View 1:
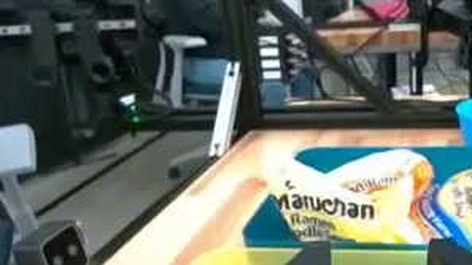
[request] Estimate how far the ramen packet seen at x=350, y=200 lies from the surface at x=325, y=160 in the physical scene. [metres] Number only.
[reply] 0.175
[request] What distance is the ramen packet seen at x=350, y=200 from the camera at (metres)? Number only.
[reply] 0.339
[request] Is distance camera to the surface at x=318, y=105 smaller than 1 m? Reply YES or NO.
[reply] YES
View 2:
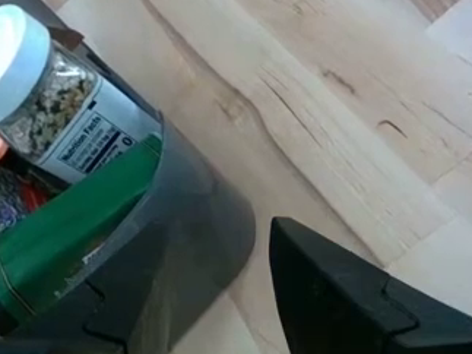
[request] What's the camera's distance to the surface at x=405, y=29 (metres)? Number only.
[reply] 0.211
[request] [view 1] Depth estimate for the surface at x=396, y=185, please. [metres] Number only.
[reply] 0.345
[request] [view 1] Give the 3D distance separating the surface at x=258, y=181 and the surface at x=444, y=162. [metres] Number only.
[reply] 0.233
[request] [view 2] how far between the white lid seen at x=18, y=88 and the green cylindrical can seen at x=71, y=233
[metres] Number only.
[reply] 0.052
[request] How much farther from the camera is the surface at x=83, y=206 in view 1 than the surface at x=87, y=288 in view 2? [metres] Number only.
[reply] 2.834
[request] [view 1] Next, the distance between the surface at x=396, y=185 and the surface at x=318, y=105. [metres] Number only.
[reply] 0.530
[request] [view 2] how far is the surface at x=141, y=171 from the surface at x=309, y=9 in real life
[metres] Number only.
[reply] 0.136
